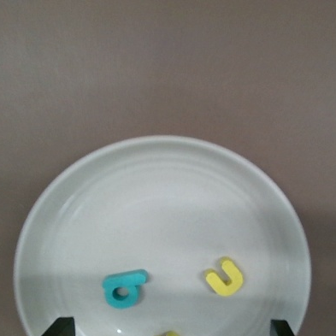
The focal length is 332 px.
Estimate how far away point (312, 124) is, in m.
0.23
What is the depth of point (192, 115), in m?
0.23
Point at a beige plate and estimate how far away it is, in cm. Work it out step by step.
Position in the image: (170, 206)
Edges: (14, 273), (310, 273)
Size in the image = 310 - 14 = 296 px
Real size ≈ 19.7 cm
Distance = focal length · real size / size in the image = 332 · 19.7 / 296 = 22.1 cm
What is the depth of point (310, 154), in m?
0.23
